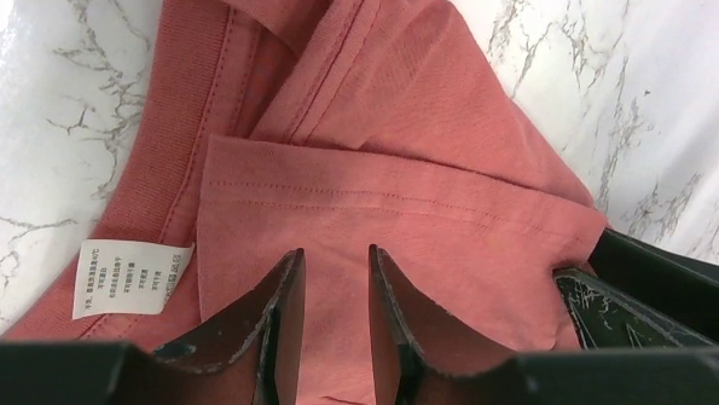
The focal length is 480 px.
To reach the small white label, the hand has to go left.
